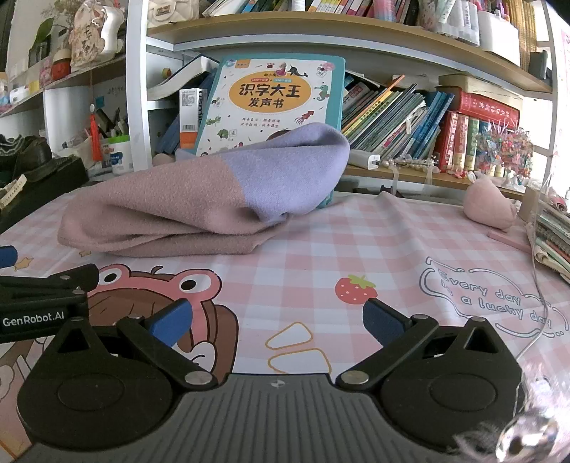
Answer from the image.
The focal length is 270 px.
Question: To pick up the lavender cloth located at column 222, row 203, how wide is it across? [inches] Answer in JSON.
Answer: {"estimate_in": 3.9}

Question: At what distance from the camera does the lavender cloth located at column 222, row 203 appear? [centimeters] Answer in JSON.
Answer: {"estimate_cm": 22.6}

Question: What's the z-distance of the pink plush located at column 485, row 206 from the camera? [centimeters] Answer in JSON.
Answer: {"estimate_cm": 33.6}

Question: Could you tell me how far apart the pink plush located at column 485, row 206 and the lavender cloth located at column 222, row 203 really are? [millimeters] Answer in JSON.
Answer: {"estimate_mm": 409}

